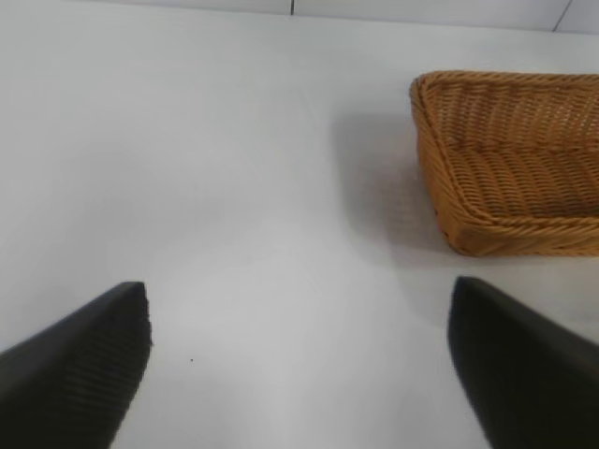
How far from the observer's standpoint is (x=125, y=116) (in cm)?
52.3

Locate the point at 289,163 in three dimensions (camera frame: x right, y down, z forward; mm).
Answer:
(-16, -51, 506)

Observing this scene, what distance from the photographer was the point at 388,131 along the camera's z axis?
55.1 cm

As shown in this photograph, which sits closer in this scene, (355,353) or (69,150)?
(355,353)

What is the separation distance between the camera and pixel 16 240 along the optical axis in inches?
16.46

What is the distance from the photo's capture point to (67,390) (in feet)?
0.276

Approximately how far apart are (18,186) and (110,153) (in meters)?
0.087

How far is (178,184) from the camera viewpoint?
1.553 ft

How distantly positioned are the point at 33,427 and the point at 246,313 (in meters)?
0.328

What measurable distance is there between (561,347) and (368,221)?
38.6cm

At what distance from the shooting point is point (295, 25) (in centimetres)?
65.9

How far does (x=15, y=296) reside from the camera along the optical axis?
1.271ft

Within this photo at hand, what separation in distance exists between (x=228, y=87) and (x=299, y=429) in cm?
38.5

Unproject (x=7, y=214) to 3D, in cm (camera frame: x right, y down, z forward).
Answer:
(-26.5, 0.2, 43.3)

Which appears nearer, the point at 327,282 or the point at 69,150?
the point at 327,282

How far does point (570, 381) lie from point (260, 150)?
1.498 ft

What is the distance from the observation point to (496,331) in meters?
0.100

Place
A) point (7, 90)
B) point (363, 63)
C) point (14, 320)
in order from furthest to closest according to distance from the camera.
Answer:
point (363, 63) > point (7, 90) > point (14, 320)

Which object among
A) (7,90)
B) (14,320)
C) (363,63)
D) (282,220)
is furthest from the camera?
(363,63)

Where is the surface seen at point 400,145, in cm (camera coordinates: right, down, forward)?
(10.5, -7.4, 53.9)

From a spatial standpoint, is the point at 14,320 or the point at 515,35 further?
the point at 515,35

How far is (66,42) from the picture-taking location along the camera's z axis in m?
0.588

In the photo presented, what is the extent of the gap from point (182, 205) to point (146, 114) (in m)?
0.133
